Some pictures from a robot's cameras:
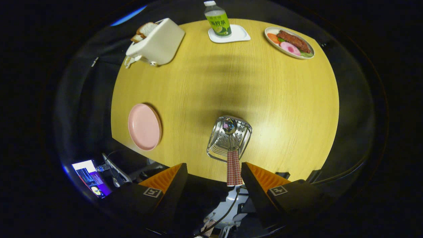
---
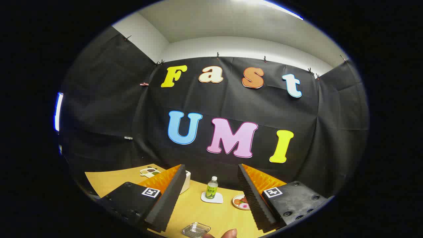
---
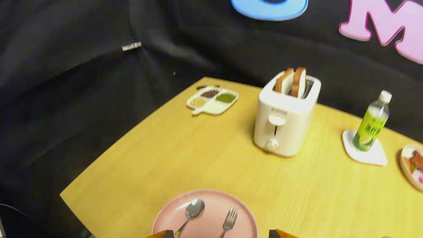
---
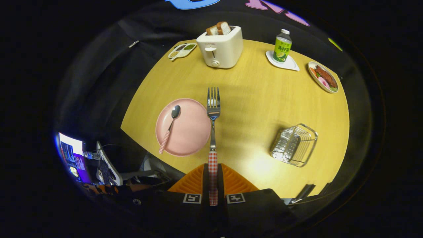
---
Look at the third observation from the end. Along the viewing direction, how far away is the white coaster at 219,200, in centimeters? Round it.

Close to 52 centimeters.

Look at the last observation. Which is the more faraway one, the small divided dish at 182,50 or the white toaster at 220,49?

The small divided dish sits farther back.

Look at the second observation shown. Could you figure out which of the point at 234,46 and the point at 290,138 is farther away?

The point at 234,46 is the farther one.

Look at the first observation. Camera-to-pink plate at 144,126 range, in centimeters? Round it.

Maybe 40 centimeters.

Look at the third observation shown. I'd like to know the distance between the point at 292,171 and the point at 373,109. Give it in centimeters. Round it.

Somewhere around 29 centimeters.

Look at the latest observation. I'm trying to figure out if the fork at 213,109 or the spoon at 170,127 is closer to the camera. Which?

The fork is closest.

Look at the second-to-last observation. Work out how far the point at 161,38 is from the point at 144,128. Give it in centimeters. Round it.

My estimate is 59 centimeters.

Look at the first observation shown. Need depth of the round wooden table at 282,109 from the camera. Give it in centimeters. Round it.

25 centimeters or so.

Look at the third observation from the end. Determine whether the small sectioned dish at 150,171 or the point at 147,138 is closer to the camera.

The small sectioned dish at 150,171 is closer to the camera.

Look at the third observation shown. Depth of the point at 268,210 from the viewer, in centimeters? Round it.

Roughly 37 centimeters.

